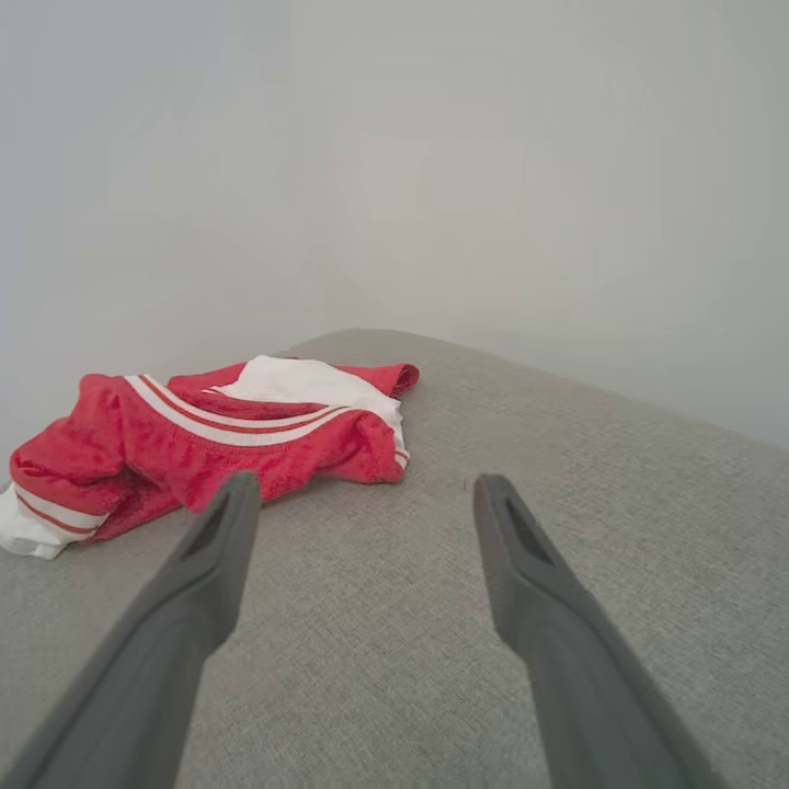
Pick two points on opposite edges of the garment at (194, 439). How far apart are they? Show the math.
True size ≈ 25.5 cm
Endpoints: (11, 480), (406, 392)
Size in pixels = √((406 - 11)² + (480 - 392)²) = 405 px
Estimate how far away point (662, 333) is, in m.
0.48
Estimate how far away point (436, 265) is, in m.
0.67
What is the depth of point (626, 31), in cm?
39.1
